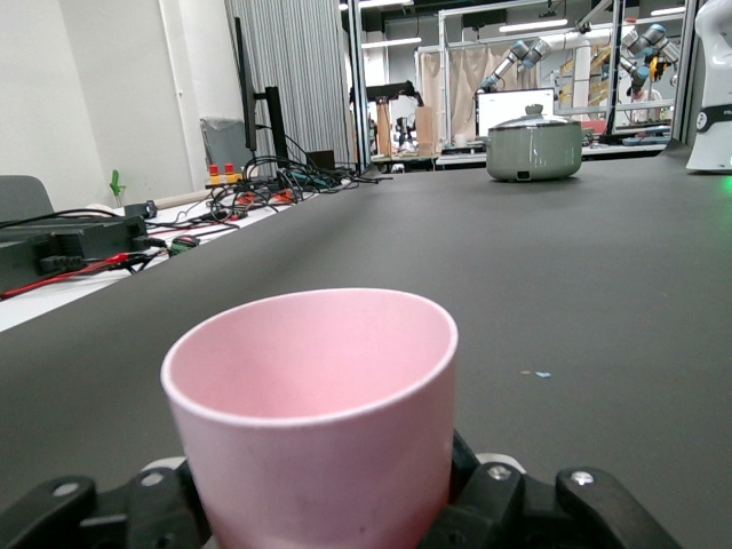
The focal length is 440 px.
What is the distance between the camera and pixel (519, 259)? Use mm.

The depth is 463 millimeters.

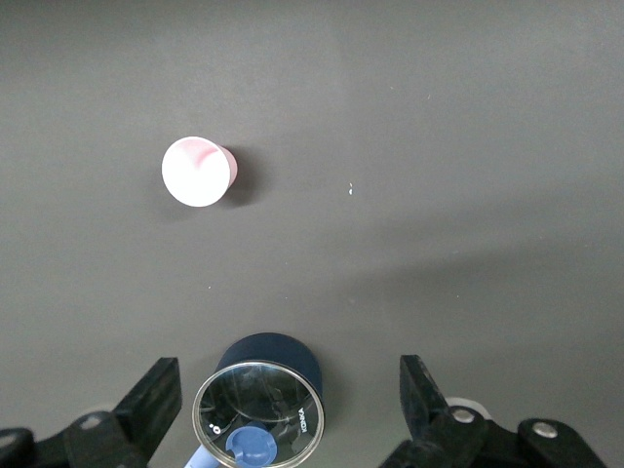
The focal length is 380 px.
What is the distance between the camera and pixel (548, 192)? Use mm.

The depth is 485 millimeters.

